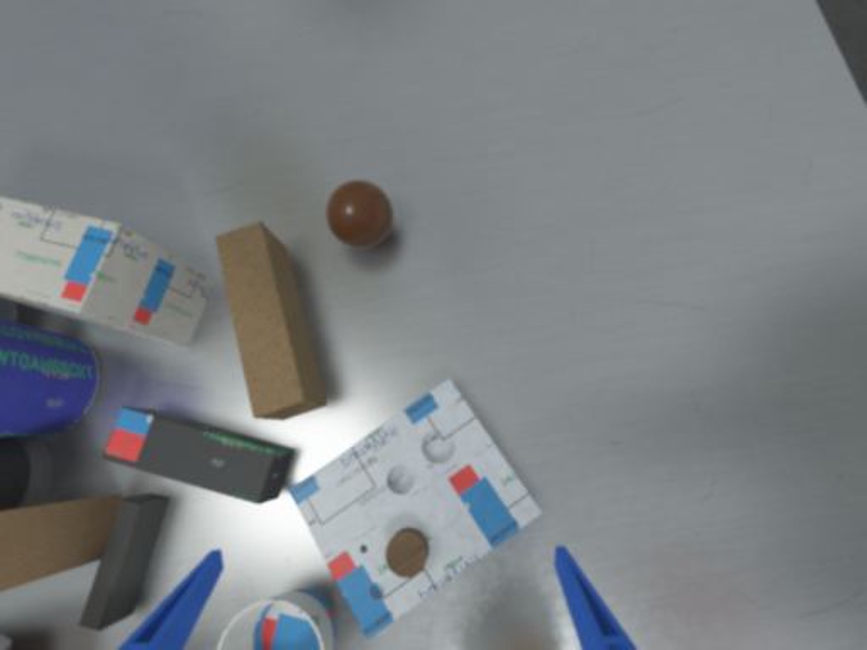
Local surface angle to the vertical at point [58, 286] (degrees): 90
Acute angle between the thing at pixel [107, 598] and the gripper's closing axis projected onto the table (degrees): 78
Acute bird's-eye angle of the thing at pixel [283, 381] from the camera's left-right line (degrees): 72
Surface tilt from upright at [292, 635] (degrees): 90
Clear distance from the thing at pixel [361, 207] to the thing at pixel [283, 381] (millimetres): 35
